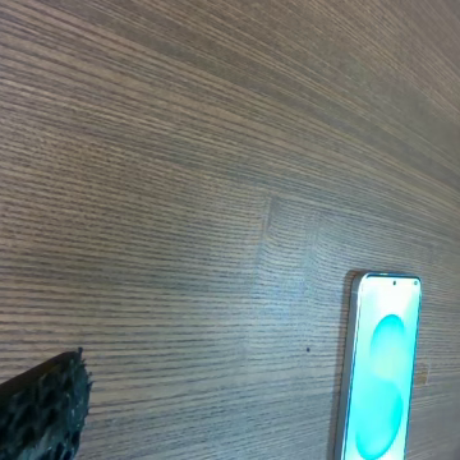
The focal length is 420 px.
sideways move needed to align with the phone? Probably 62 millimeters right.
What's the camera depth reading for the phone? Somewhere near 264 millimeters.
